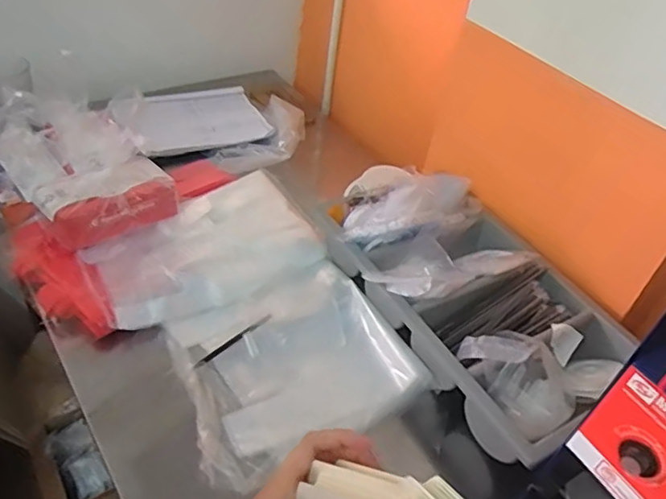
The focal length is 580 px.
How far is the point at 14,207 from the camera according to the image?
3.072 feet

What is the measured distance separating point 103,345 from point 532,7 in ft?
2.57

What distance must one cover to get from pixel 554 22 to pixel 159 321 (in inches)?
27.69

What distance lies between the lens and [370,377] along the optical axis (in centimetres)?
80.6

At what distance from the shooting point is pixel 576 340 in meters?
0.83

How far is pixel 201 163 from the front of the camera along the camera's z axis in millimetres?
1100

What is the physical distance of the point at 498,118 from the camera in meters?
1.03

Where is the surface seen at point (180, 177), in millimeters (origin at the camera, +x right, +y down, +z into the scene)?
(-283, -133, 1079)

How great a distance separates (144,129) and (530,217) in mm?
739

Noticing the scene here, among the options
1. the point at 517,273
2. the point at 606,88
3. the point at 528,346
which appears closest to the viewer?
the point at 528,346

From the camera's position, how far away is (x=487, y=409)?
2.587 feet

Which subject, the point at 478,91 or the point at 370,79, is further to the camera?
the point at 370,79

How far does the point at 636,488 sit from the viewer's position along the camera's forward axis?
48.3 centimetres

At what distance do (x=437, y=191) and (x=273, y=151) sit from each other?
390mm

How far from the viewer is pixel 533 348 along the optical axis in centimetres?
69.9

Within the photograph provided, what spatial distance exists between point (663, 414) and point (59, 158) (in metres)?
0.95

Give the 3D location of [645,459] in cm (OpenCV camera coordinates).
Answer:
(25.2, 17.0, 47.0)

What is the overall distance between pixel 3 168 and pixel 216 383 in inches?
21.12

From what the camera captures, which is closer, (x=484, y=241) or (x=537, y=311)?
(x=537, y=311)

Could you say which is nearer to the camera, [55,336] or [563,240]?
[55,336]

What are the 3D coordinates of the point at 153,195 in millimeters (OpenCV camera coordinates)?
(-280, -83, 906)

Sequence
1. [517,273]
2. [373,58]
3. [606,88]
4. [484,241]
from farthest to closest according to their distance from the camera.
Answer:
[373,58] > [484,241] > [517,273] > [606,88]

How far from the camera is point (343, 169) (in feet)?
5.12
